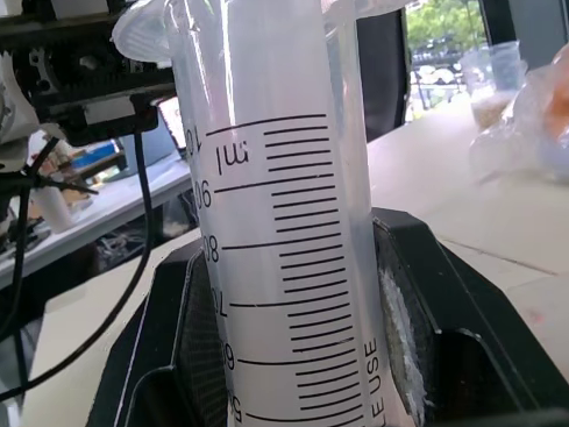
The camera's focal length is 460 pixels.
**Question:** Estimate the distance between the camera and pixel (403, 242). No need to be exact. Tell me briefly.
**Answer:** Pixel (403, 242) sits 8 centimetres from the camera.

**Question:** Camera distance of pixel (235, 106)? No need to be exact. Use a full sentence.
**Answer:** Seen from the camera, pixel (235, 106) lies at a depth of 7 centimetres.

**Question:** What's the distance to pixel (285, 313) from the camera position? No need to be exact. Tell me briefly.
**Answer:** The camera is separated from pixel (285, 313) by 8 centimetres.

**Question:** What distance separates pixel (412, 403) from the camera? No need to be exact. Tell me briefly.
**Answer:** The camera's distance to pixel (412, 403) comes out to 7 centimetres.

